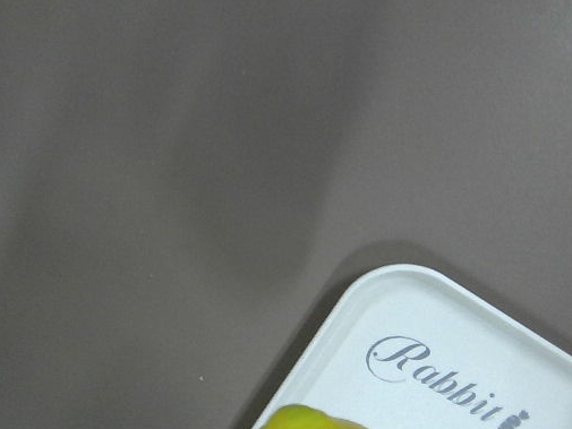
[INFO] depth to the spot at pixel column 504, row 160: 257 millimetres.
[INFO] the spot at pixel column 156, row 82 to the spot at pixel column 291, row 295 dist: 125 millimetres.
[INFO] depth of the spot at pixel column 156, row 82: 258 millimetres.
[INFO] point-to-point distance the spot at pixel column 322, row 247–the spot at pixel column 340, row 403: 82 millimetres.
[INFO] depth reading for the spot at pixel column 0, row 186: 267 millimetres.
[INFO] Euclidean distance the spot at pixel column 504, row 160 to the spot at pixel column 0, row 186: 251 millimetres.
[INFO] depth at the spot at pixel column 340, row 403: 270 millimetres.
